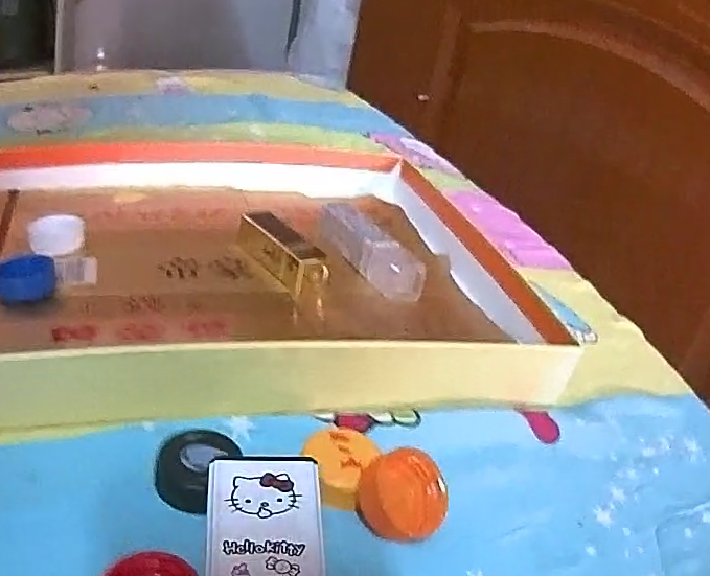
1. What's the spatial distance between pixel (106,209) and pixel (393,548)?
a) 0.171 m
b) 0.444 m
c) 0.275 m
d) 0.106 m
c
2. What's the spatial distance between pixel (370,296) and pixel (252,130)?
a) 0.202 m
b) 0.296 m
b
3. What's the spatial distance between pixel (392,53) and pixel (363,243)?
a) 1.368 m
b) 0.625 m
b
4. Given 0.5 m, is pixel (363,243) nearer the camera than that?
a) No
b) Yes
b
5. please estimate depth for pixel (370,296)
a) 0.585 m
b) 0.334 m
b
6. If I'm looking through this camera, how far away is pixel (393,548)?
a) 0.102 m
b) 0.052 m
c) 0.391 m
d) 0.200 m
d
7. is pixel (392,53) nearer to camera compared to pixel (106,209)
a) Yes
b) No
b
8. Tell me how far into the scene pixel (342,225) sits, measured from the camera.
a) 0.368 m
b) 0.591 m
a
